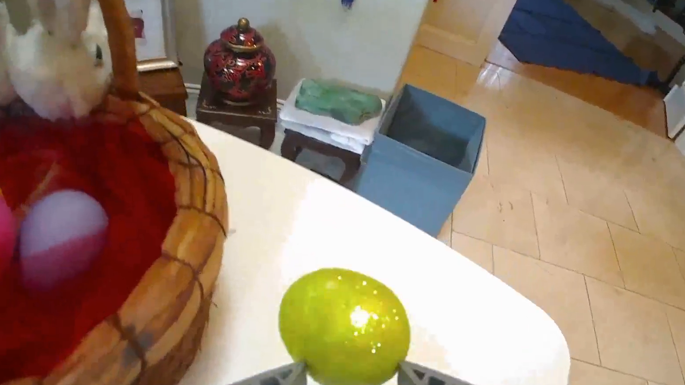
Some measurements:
> If the robot shifts sideways to the camera's right, does it go away from or toward the white plush bunny?
away from
> Switching sharp focus from the white plush bunny to the glittery green egg at <344, 330>, should the focus distance move nearer or farther?
nearer
> Suppose the image is mirrored top-to-bottom; is the lilac egg at <64, 237> then positioned lower in it than the white plush bunny?
no
> Pick the item nearer the photo's right edge: the glittery green egg at <344, 330> or the lilac egg at <64, 237>?
the glittery green egg
> Camera's view: is rightward or leftward the way to push the lilac egg at <64, 237> so it ends up touching the glittery green egg at <344, 330>?
rightward
